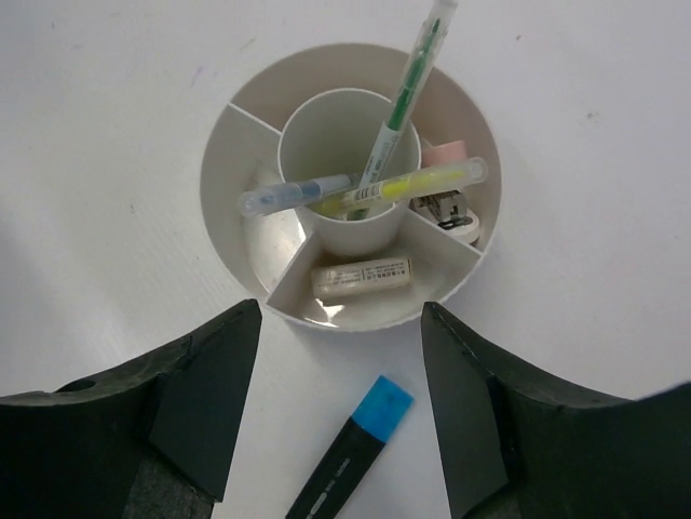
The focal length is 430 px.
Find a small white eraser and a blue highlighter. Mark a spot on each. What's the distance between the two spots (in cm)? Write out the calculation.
Small white eraser: at (392, 273), depth ≈ 22.9 cm
Blue highlighter: at (368, 429), depth ≈ 25.4 cm
Gap across the image ≈ 9.6 cm
Depth gap = 25.4 − 22.9 = 2.5 cm
Straight-line distance = √(gap across the image² + depth gap²) = √(9.6² + 2.5²) = 9.9 cm
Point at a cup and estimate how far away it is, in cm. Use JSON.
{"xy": [329, 134], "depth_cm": 20.2}
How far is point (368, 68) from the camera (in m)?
0.23
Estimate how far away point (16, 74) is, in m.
0.32
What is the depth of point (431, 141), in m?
0.24
